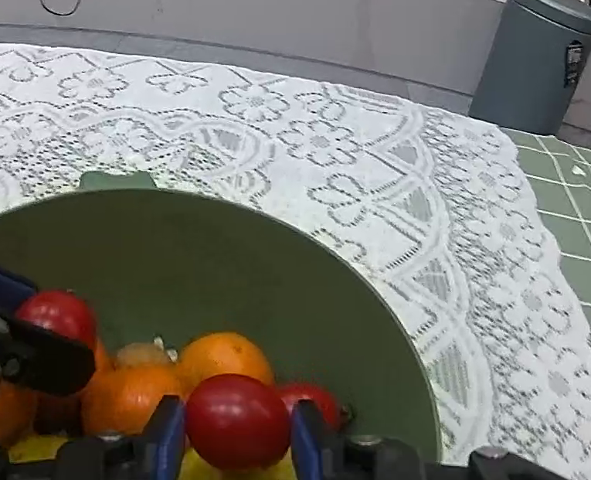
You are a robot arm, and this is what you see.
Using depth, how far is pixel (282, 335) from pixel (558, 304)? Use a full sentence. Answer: Pixel (282, 335) and pixel (558, 304) are 21.2cm apart.
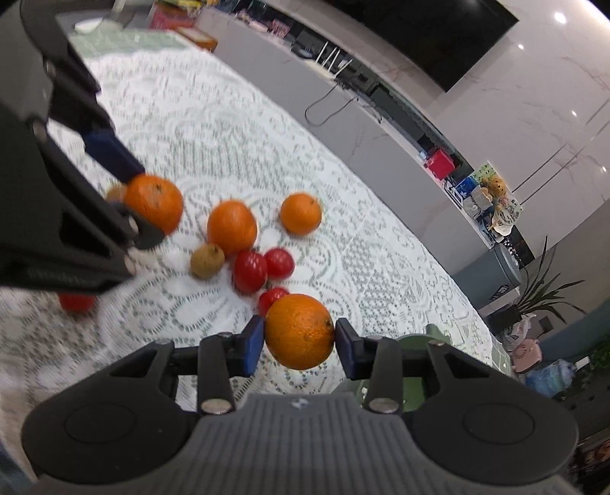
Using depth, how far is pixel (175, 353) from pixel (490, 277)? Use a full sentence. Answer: Pixel (175, 353) and pixel (490, 277) are 148.0cm apart.
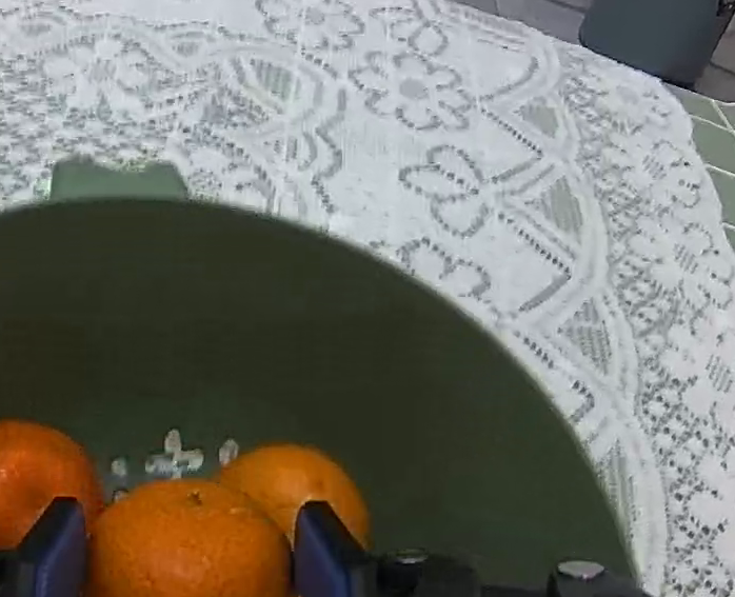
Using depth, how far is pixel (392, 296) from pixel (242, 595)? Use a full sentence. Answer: Pixel (392, 296) and pixel (242, 595) are 7.8cm apart.
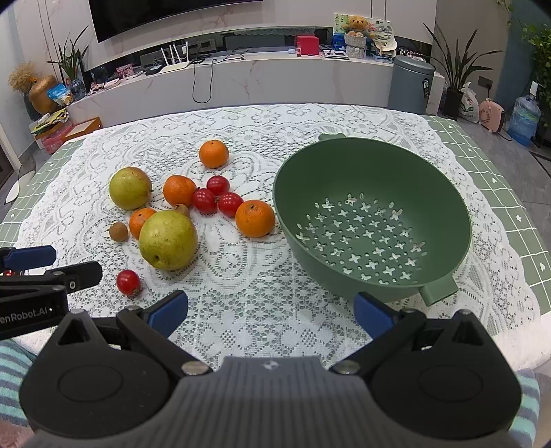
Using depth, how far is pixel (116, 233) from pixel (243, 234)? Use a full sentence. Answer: Pixel (116, 233) and pixel (243, 234) are 17.2cm apart.
